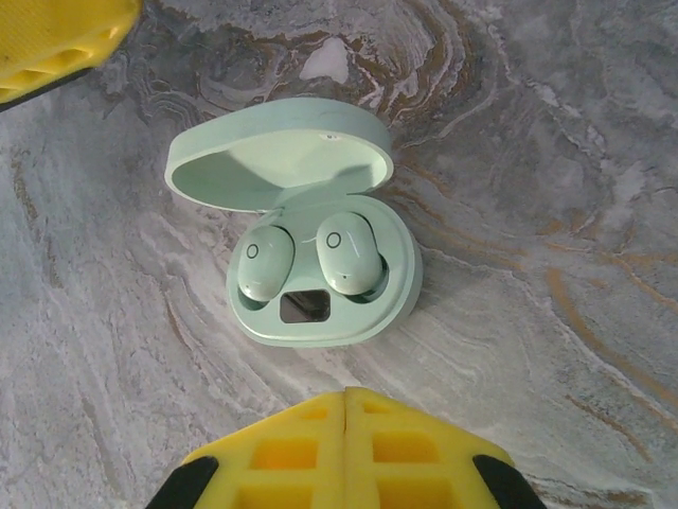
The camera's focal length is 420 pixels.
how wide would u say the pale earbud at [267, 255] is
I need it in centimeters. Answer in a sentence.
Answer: Side to side, the width of the pale earbud at [267, 255] is about 1.5 centimeters.
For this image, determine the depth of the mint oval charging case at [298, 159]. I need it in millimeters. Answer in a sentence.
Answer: Relative to the camera, the mint oval charging case at [298, 159] sits at a depth of 111 millimeters.
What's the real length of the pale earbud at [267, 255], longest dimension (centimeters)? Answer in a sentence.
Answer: The estimate for the length of the pale earbud at [267, 255] is 2.2 centimeters.
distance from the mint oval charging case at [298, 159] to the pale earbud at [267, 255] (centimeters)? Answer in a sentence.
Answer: Measured point to point, the mint oval charging case at [298, 159] and the pale earbud at [267, 255] are 2.7 centimeters apart.
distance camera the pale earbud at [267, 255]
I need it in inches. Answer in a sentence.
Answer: In camera coordinates, the pale earbud at [267, 255] has a depth of 4.5 inches.
